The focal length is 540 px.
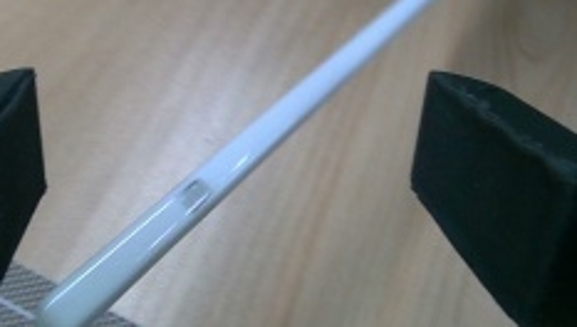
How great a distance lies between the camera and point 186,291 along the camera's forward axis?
175 mm

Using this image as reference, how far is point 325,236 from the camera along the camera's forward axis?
0.624ft

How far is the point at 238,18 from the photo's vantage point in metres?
0.232

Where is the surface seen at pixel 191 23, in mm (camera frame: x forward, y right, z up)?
(228, -42, 61)

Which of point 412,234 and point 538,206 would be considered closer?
point 538,206

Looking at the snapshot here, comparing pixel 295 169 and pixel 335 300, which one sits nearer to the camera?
pixel 335 300

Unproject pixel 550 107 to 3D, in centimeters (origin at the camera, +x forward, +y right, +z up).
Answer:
(22.9, 10.1, 2.3)

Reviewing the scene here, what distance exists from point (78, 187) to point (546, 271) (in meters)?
0.152

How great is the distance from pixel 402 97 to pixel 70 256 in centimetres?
13.9

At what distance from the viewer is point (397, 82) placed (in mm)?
226

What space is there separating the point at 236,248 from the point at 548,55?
6.15 inches

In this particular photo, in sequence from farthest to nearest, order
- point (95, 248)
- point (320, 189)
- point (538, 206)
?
1. point (320, 189)
2. point (95, 248)
3. point (538, 206)

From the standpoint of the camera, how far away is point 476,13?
250 mm

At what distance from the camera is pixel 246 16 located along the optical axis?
0.233 meters

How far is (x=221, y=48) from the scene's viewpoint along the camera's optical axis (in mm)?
223

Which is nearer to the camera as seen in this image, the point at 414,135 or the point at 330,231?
the point at 330,231

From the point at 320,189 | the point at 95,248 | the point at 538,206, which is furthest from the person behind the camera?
the point at 320,189

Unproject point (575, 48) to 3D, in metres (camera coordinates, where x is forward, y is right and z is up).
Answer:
(0.245, 0.119, 0.049)

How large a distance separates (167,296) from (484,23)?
0.583 ft

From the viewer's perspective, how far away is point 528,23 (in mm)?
250

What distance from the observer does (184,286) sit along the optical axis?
17.6 centimetres

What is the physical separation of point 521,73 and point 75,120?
7.13 inches

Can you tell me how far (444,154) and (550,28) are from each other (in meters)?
0.181
